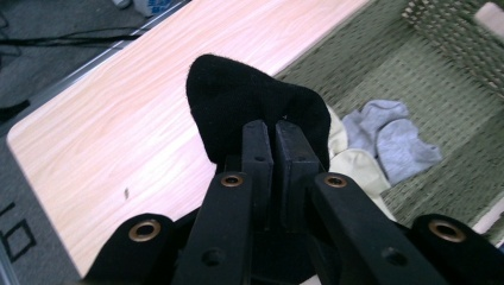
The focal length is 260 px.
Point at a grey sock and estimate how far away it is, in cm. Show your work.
Pixel: (407, 156)
Endpoints: (393, 122), (417, 173)
Size in the image = √((417 - 393)² + (173 - 122)²) = 56 px
Real size ≈ 7.6 cm
Depth = focal length · real size / size in the image = 260 · 7.6 / 56 = 35.3 cm
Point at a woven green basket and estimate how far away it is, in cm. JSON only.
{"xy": [394, 56], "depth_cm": 41.2}
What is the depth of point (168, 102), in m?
0.419
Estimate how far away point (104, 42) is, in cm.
127.3
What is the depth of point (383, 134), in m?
0.340
